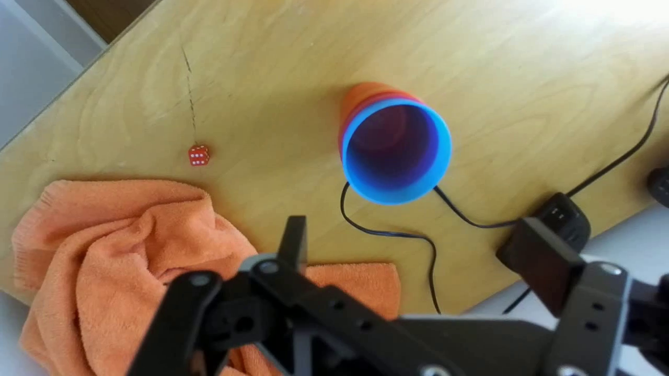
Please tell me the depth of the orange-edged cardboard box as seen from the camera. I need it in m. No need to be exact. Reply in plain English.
There isn't an orange-edged cardboard box in this view.
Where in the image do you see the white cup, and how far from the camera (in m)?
The camera can't see the white cup from here.
